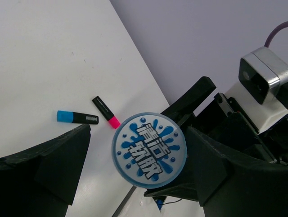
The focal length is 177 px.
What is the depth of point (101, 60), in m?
0.550
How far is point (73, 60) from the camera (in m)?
0.477
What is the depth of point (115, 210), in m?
0.441
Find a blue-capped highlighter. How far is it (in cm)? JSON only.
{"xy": [77, 117], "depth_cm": 42.3}
